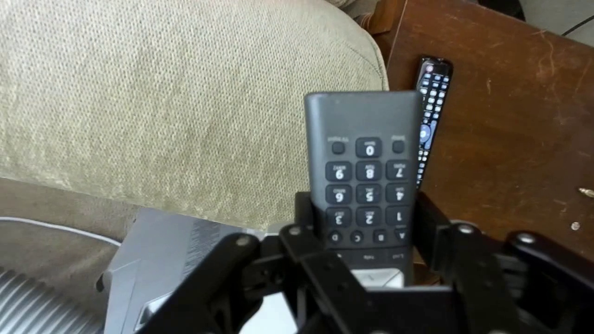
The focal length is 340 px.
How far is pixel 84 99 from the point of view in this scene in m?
0.281

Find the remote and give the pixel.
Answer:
[364, 116]

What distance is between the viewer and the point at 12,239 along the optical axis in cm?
101.5

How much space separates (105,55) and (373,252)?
26.3 centimetres

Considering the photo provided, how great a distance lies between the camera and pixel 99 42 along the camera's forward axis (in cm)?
27.6

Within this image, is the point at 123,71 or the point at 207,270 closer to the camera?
the point at 207,270

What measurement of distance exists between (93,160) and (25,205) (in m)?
0.922

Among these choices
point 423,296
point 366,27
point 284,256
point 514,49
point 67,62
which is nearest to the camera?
point 423,296

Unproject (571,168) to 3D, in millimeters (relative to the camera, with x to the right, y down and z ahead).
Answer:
(450, -1, 563)

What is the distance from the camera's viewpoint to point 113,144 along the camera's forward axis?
0.297m

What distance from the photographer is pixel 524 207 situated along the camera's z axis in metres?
0.564

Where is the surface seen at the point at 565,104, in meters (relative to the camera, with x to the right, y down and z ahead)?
(0.410, -0.101, 0.526)

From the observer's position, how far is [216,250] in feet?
0.367

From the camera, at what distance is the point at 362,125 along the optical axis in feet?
0.465

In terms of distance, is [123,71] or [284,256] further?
[123,71]

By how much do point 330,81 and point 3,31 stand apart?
0.877 feet

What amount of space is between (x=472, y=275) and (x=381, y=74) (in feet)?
1.102

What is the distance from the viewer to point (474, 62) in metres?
0.476
